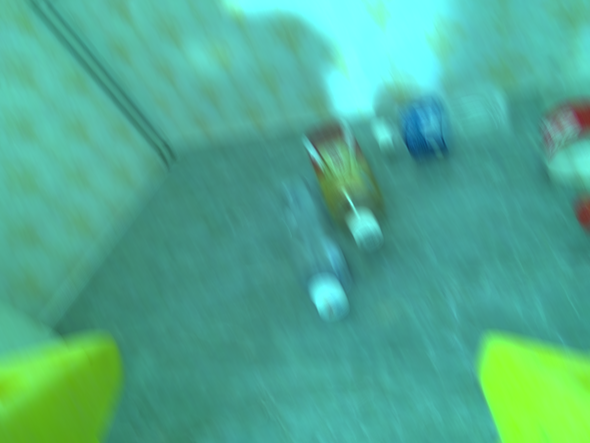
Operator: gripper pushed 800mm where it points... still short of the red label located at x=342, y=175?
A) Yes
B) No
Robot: B
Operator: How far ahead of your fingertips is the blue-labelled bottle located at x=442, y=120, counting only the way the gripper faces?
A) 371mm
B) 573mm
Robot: A
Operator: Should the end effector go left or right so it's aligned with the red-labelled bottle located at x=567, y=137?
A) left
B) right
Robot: B
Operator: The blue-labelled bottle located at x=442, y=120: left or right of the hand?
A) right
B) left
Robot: A
